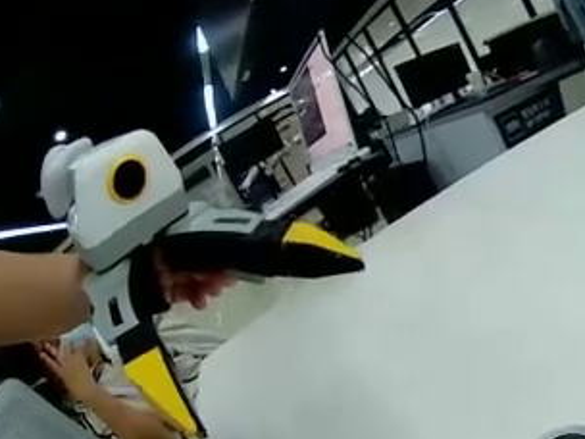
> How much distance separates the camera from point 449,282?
around 34.7 cm
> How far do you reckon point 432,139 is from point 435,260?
around 210.2 cm
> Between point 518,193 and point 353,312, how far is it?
around 25.4 cm
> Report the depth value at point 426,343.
around 28.0 cm
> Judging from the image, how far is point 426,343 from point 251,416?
around 17.5 cm
